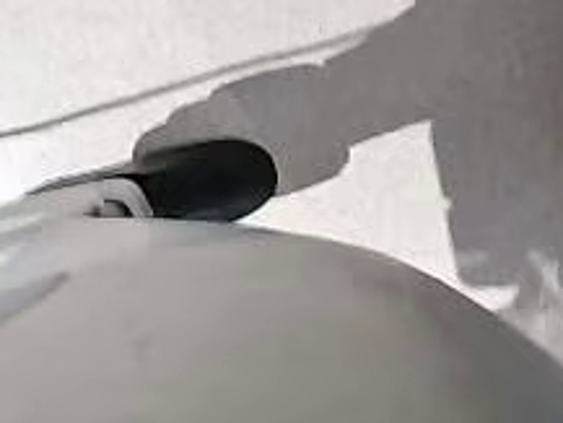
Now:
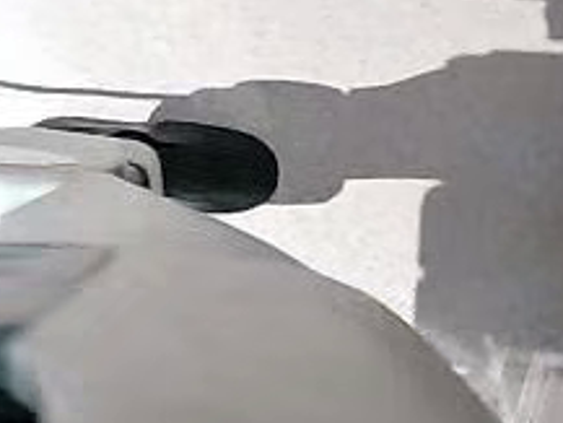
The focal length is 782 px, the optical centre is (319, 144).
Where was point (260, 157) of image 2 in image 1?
[254, 157]
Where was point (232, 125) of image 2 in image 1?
[214, 137]
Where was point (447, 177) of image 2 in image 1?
[443, 112]
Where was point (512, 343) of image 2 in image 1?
[557, 251]
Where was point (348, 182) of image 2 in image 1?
[351, 151]
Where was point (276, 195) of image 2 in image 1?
[280, 188]
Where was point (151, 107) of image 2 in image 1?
[133, 144]
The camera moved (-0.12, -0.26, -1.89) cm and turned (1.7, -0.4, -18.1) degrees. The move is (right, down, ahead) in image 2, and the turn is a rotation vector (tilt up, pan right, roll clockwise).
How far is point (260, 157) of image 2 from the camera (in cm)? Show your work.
In image 1: (254, 157)
Lens distortion: small
Corrected for the turn = (254, 157) rotated by (-1.7, 0.4, 18.1) degrees = (255, 160)
Parallax in x = 255 − 260 = -5 px, too small to triangulate
Estimated depth ≈ 65.7 cm
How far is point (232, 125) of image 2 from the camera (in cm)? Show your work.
In image 1: (214, 137)
Lens distortion: small
Corrected for the turn = (214, 137) rotated by (-1.7, 0.4, 18.1) degrees = (223, 128)
Parallax in x = 223 − 232 = -9 px, too small to triangulate
Estimated depth ≈ 67.6 cm
